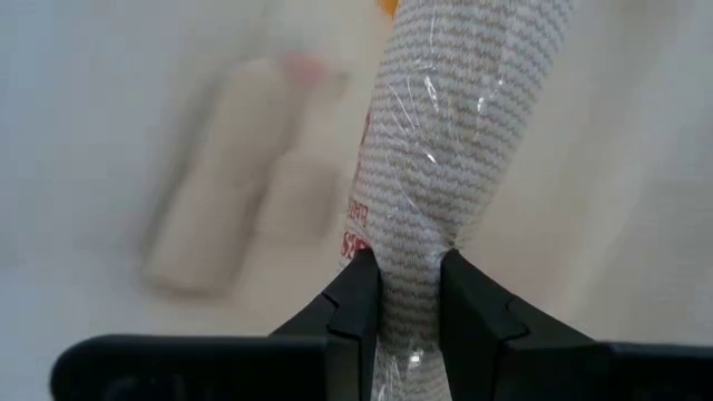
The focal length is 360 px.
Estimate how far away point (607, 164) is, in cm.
25.4
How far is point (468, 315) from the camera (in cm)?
7.4
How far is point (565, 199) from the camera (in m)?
0.252
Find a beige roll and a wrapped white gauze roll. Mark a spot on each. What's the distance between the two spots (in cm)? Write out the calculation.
Beige roll: at (217, 217), depth ≈ 23.7 cm
Wrapped white gauze roll: at (457, 123), depth ≈ 9.4 cm
Offset in the image plane ≈ 12.2 cm
Depth offset = 23.7 − 9.4 = 14.3 cm
Straight-line distance = √(offset in the image plane² + depth offset²) = √(12.2² + 14.3²) = 18.8 cm
